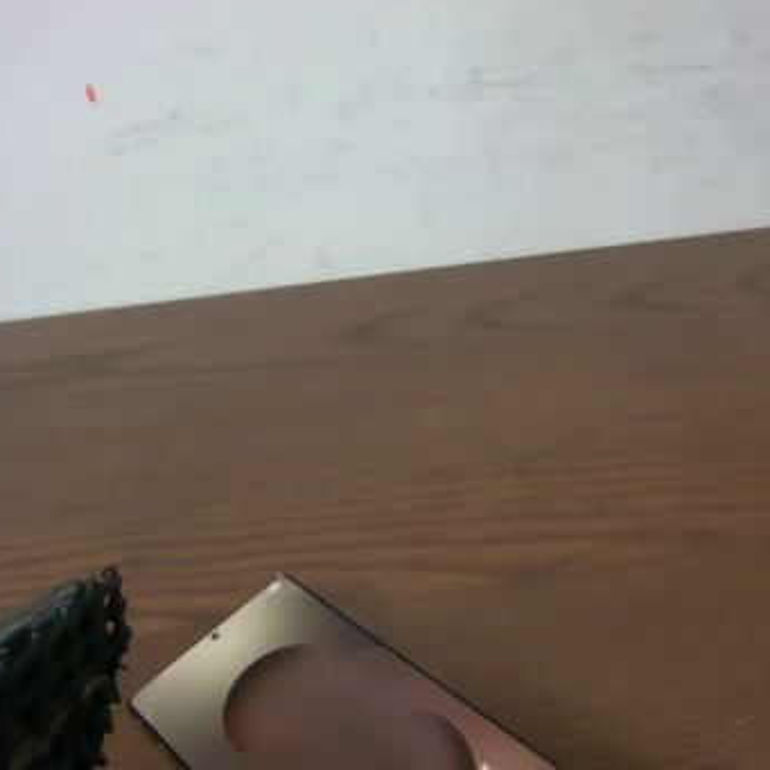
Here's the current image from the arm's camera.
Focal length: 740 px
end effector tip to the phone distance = 21.1 centimetres
